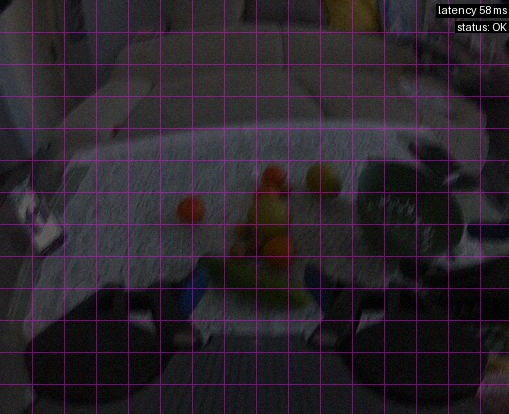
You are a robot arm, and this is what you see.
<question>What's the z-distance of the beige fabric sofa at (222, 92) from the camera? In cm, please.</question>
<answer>Approx. 82.3 cm.</answer>
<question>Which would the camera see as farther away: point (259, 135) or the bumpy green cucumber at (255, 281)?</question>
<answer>Point (259, 135).</answer>
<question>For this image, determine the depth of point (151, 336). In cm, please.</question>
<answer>Approx. 5.8 cm.</answer>
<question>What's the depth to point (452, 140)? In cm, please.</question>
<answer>Approx. 75.0 cm.</answer>
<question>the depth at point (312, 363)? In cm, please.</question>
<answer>Approx. 5.1 cm.</answer>
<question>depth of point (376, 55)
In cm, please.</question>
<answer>Approx. 109.1 cm.</answer>
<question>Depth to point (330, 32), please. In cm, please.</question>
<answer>Approx. 103.1 cm.</answer>
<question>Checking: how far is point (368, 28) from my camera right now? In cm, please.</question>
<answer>Approx. 102.4 cm.</answer>
